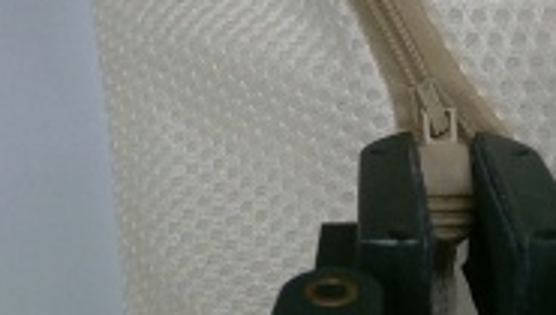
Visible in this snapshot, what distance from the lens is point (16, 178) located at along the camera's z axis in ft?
0.564

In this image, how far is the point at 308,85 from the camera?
140 mm

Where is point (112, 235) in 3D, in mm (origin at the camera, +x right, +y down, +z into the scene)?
(-38, 18, 164)

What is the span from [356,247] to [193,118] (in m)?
0.081

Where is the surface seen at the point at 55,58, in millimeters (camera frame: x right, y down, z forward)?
(-57, -26, 181)

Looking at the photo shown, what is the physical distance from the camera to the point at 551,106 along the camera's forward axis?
0.363 feet

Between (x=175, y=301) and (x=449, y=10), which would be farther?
(x=175, y=301)

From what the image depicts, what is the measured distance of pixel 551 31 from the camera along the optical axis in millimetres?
110

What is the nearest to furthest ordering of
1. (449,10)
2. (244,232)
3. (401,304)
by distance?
(401,304)
(449,10)
(244,232)

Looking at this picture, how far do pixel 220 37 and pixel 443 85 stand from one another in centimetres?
6.4

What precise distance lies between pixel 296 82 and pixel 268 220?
3.0 centimetres

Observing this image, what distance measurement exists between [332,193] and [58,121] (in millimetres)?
80

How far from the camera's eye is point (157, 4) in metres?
0.173

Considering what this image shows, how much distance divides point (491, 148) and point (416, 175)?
1.4 cm

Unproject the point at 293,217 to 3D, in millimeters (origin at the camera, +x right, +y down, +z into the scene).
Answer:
(4, 12, 137)

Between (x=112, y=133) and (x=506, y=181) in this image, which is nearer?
(x=506, y=181)

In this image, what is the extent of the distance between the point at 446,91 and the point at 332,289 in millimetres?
55

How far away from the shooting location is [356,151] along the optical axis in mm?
128

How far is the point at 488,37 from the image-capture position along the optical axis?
0.116 m

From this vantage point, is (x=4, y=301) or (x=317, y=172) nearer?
(x=317, y=172)

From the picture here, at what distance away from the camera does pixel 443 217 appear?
0.098 m

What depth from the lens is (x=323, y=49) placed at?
14.0 centimetres

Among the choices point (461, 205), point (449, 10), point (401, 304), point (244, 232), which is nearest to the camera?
point (401, 304)
